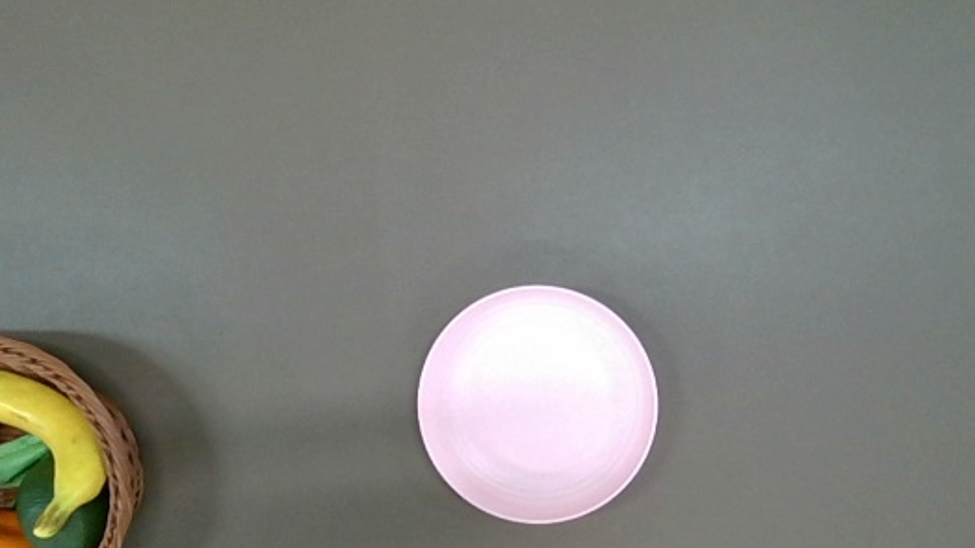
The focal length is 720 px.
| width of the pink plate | 20 cm. |
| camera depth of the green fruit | 56 cm. |
